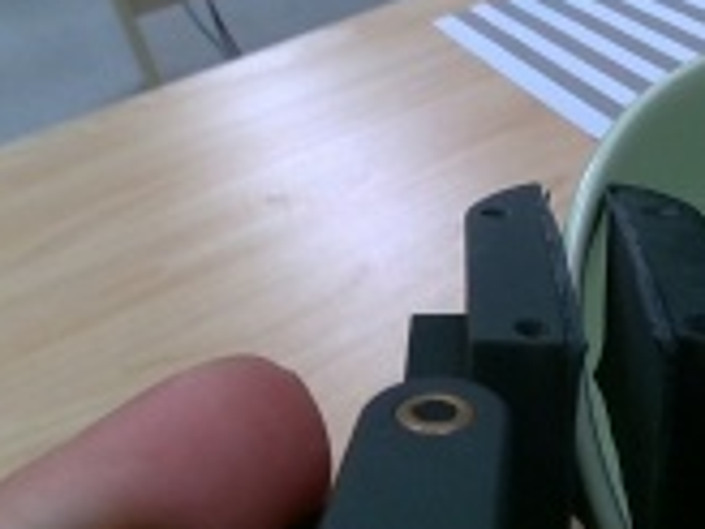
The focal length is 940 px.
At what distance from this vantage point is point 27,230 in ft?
1.535

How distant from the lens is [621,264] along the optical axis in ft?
0.304

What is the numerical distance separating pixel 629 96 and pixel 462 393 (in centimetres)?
38.4

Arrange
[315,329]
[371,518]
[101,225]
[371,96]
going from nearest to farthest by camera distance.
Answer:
[371,518], [315,329], [101,225], [371,96]

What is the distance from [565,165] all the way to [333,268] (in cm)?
10.9

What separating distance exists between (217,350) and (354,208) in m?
0.092

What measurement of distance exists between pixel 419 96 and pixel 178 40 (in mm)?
1296

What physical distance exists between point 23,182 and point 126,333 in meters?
0.166

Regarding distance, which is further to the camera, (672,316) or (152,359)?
(152,359)

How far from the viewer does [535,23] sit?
51.0cm

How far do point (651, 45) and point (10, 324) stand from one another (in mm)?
325

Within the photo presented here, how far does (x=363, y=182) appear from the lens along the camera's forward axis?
42.6 cm

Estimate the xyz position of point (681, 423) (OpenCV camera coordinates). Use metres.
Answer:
(0.027, 0.013, 0.075)

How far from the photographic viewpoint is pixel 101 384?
1.188 feet

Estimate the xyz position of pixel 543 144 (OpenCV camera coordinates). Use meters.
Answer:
(0.087, -0.054, 0.412)

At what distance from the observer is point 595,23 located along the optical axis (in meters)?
0.492

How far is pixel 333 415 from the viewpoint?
317 millimetres

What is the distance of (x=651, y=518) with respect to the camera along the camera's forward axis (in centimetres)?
7.9

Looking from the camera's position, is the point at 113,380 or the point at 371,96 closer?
the point at 113,380

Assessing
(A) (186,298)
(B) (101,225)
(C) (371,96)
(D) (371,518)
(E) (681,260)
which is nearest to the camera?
(D) (371,518)

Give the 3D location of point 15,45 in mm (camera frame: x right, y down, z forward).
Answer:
(-861, -573, 2547)

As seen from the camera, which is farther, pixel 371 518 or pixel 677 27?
pixel 677 27

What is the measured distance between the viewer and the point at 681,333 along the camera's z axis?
0.074 metres
